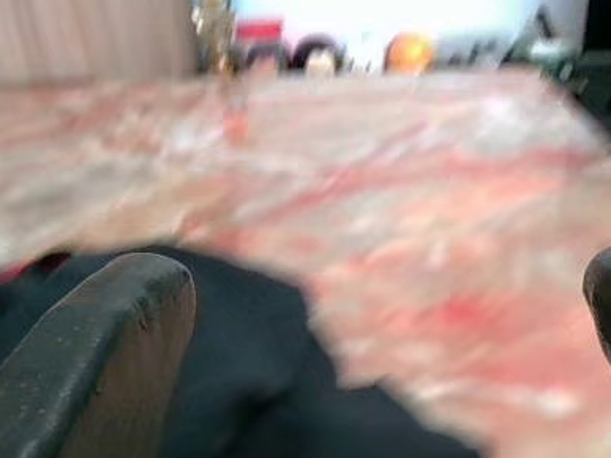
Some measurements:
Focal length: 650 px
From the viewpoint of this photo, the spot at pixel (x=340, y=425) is 22.1 cm away.
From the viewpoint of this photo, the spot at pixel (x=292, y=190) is 46.7 cm away.
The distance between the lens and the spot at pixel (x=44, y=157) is 58.7 cm.
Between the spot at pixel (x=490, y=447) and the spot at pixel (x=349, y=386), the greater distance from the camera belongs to the spot at pixel (x=349, y=386).
